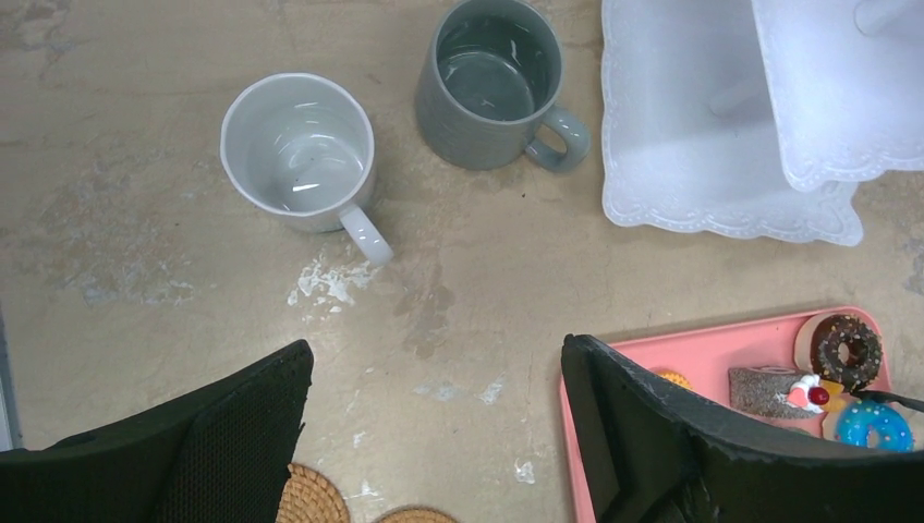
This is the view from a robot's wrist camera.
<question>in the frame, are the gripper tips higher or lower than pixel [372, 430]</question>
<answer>higher</answer>
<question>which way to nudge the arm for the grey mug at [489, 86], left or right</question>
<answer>right</answer>
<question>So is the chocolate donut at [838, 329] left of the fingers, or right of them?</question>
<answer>right</answer>
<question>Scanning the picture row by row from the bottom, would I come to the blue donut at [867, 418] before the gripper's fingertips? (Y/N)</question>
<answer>Y</answer>
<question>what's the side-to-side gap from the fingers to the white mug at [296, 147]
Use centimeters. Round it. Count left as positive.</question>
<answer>+12</answer>
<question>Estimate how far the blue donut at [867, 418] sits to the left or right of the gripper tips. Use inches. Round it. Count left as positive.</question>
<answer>-13</answer>
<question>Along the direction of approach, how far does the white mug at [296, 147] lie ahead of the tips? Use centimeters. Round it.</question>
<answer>22</answer>
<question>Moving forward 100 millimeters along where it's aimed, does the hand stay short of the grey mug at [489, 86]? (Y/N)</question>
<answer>Y</answer>
